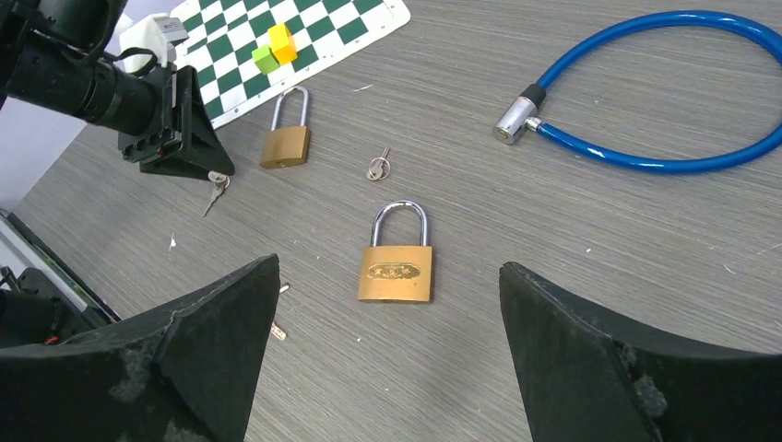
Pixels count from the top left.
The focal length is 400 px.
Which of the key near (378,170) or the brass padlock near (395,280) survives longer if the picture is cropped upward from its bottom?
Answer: the key
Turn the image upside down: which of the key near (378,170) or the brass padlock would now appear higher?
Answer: the brass padlock
